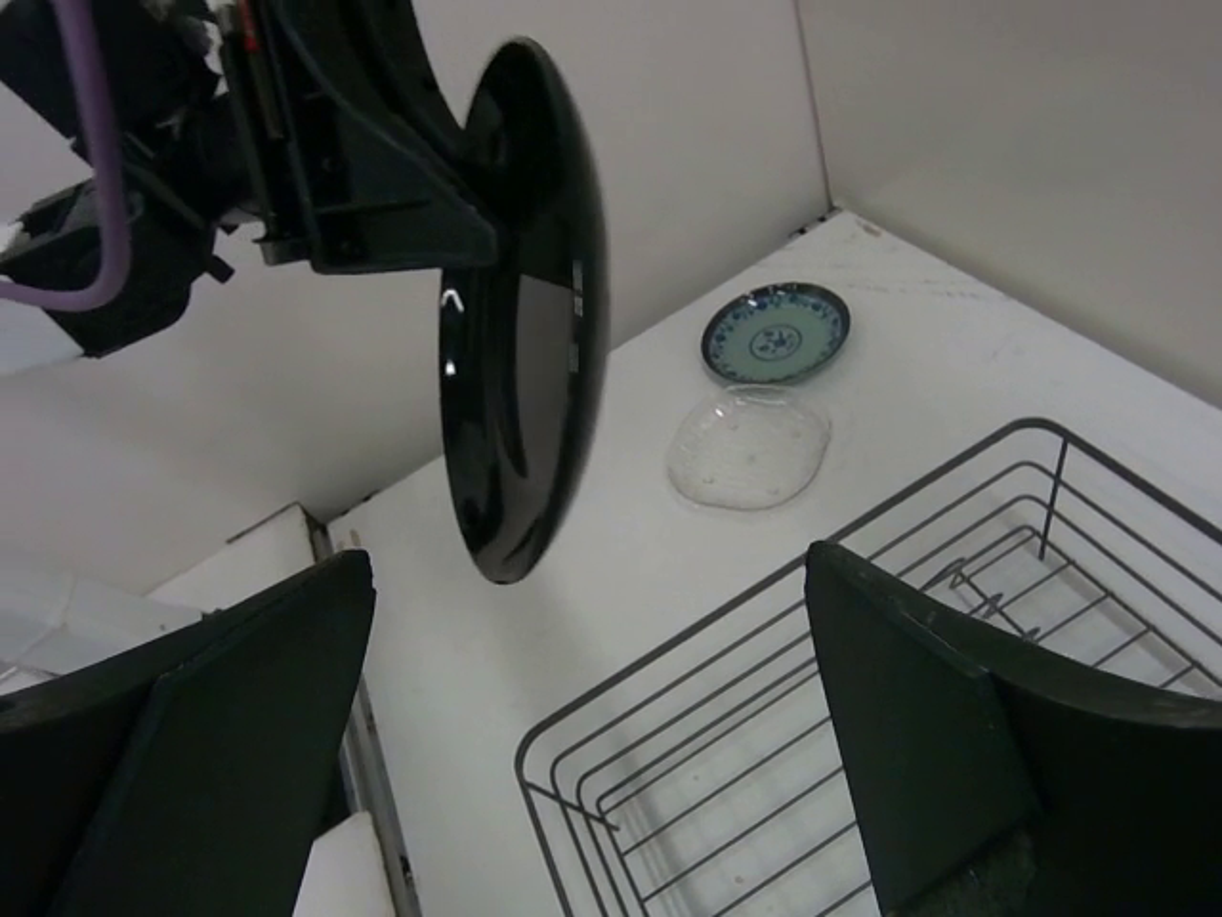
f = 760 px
> compared to the teal plate at (778, 333), is the black plate at (524, 319) farther from or closer to the camera?
closer
> To get to the teal plate at (778, 333), must the black plate at (524, 319) move right or left in the picture?
right
> Is the teal plate at (778, 333) narrow enough for a 20 cm grip? Write 1 for yes and 0 for no.
1
